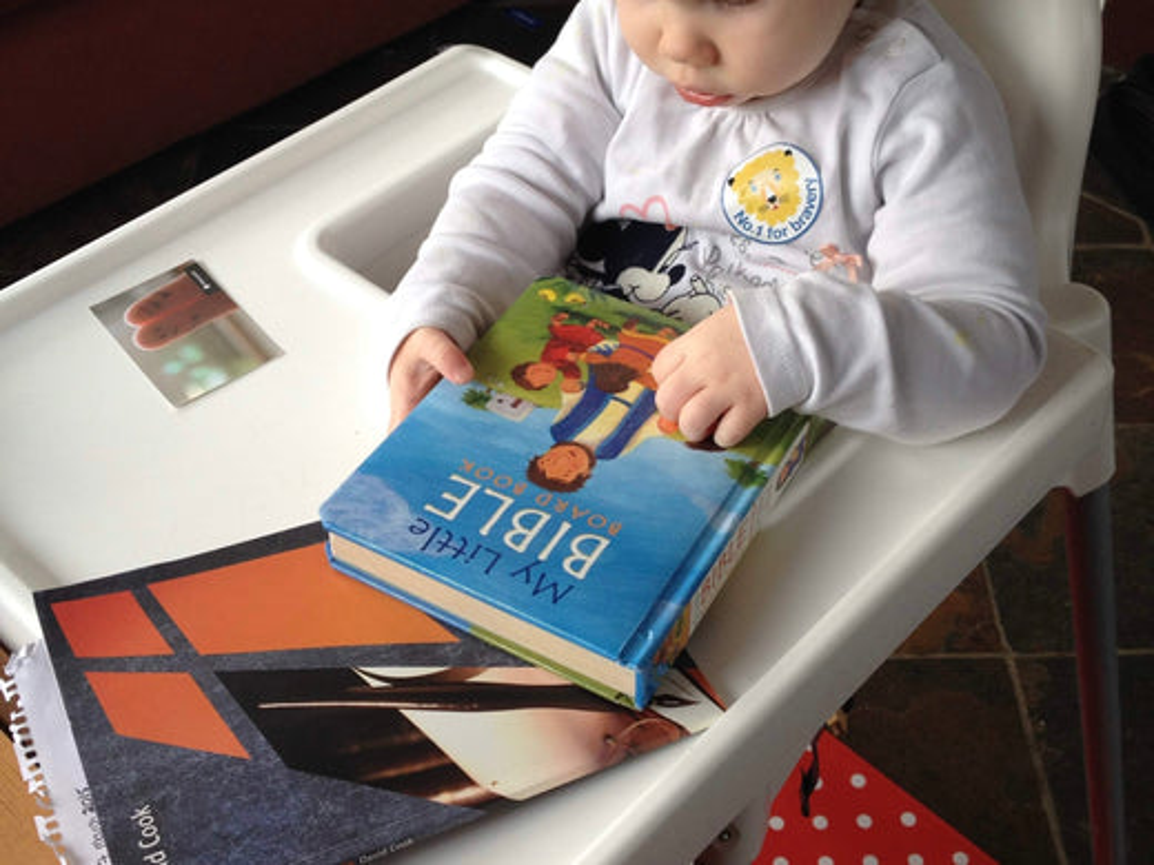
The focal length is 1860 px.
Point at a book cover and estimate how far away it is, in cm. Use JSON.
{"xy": [562, 497], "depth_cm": 70.1}
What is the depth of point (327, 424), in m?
0.811
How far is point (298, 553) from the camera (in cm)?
74.7
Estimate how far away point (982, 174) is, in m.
0.775
